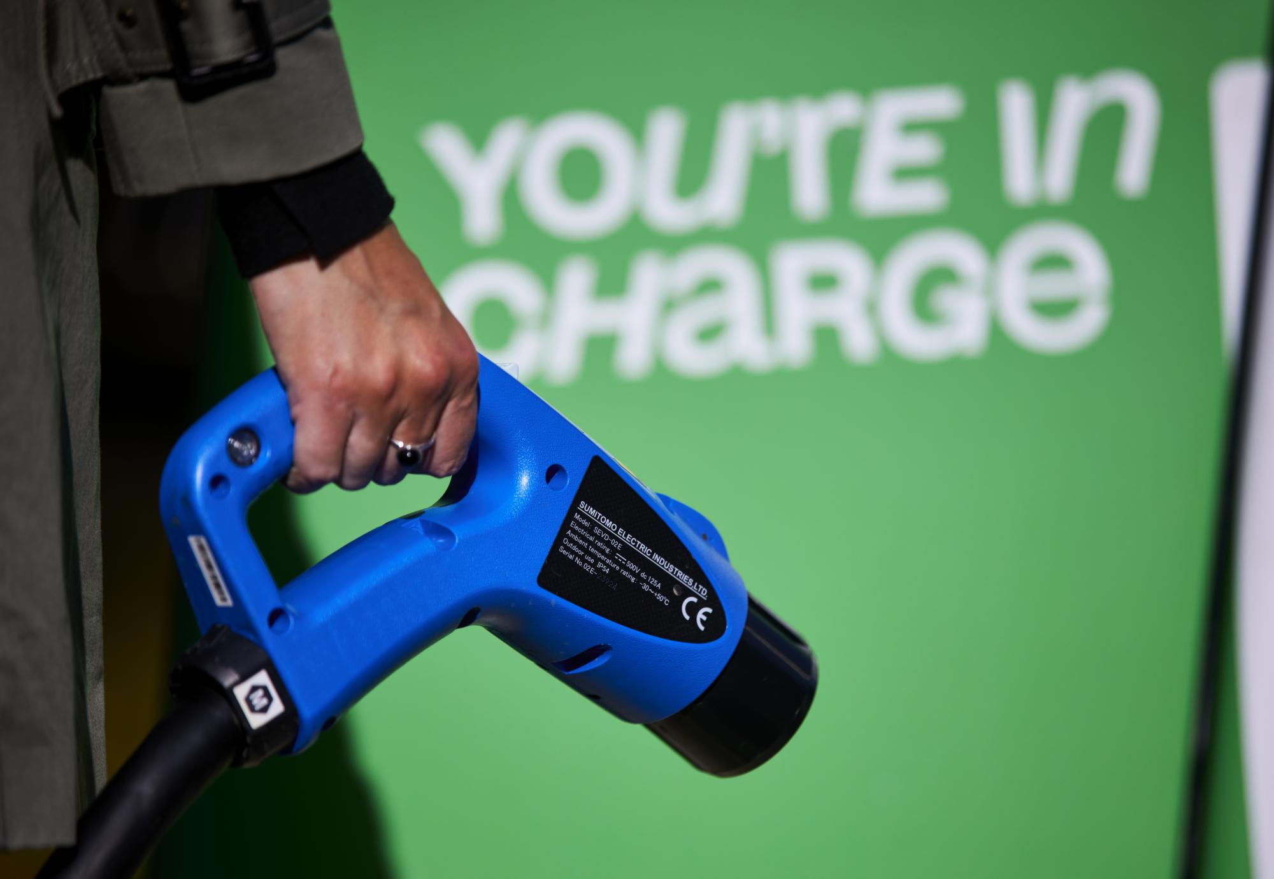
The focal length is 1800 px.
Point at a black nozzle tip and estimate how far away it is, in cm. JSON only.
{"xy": [746, 700], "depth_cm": 85.6}
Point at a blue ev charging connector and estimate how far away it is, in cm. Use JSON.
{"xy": [474, 568], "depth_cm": 75.8}
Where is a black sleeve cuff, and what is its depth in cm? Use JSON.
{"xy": [303, 214], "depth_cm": 67.4}
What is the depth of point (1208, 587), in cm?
114.5
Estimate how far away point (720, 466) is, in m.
1.17
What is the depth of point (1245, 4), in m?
1.13
